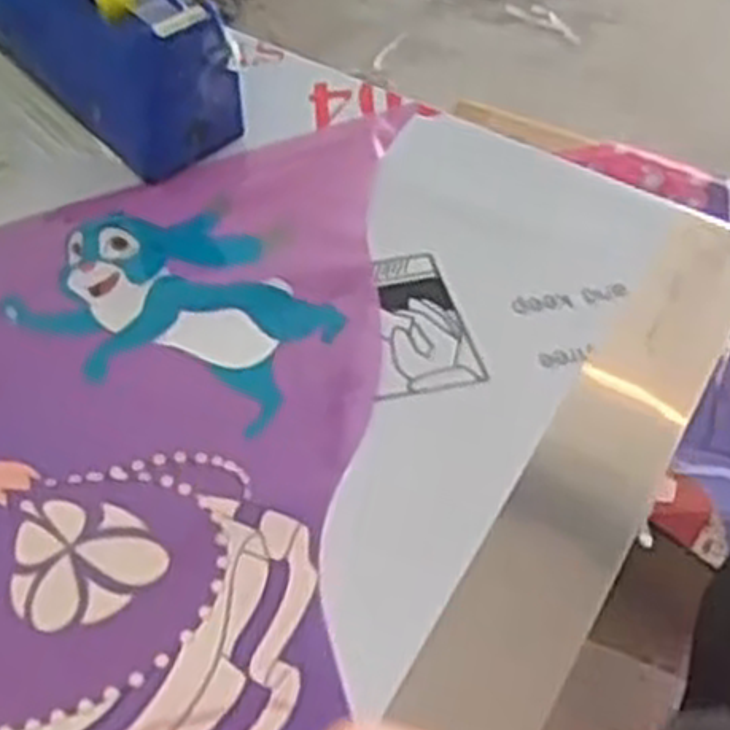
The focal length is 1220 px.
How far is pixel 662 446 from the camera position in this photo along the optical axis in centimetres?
62.6

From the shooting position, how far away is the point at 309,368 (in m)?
0.610

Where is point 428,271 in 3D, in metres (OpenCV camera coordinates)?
(0.034, -0.051, 0.655)

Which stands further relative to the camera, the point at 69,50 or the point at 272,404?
the point at 69,50

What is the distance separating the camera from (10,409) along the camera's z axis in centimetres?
58.5

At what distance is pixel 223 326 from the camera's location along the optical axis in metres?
0.626

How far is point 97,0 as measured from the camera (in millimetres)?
656

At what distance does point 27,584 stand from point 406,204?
0.284 metres

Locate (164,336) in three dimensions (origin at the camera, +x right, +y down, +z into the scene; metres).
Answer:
(-0.103, -0.015, 0.620)

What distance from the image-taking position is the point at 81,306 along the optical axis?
62.8cm

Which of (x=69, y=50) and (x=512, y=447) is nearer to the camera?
(x=512, y=447)

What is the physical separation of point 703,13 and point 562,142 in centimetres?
49.6

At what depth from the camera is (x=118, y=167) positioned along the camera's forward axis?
686 millimetres

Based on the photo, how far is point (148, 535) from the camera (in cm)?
55.1

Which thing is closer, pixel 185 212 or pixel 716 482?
pixel 185 212

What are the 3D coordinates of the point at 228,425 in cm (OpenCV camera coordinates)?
(-6.6, 2.9, 59.0)

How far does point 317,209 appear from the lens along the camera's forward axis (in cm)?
67.8

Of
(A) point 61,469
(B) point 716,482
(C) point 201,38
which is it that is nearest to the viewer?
(A) point 61,469

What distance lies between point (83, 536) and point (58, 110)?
0.283 metres

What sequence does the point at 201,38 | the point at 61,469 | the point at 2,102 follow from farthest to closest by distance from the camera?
the point at 2,102 > the point at 201,38 > the point at 61,469

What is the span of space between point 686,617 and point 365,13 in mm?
832

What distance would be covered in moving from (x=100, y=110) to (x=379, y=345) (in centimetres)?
21.1

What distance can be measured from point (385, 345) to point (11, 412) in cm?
18.7
